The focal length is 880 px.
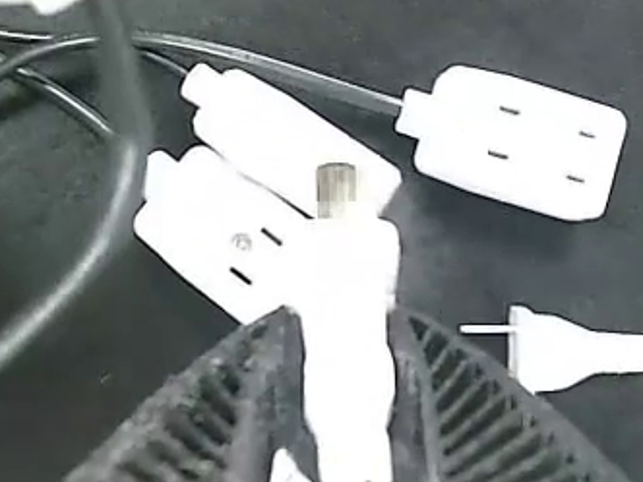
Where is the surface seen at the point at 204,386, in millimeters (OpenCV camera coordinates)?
(-15, 18, 112)

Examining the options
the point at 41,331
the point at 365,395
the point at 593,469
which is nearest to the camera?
the point at 593,469

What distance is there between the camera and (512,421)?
103 mm

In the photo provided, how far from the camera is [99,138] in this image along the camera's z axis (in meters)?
0.237

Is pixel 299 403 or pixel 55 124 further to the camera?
pixel 55 124

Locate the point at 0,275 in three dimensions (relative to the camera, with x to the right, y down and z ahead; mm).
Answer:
(-82, 9, 235)

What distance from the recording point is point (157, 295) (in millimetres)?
236

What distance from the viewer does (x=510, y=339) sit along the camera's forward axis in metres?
0.238

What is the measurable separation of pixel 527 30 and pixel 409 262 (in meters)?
0.073

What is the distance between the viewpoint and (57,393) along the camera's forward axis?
23.5 cm

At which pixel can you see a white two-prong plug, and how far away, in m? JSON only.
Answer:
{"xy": [349, 275], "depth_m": 0.131}

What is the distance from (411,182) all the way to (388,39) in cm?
4.0

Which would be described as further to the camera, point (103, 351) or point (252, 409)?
point (103, 351)

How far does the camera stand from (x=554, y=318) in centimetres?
23.8

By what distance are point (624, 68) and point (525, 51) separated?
29 mm

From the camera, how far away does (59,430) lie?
23.5 cm

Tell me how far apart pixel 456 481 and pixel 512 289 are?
0.150m

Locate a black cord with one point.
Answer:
(578, 349)

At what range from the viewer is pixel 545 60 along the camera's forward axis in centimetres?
24.0
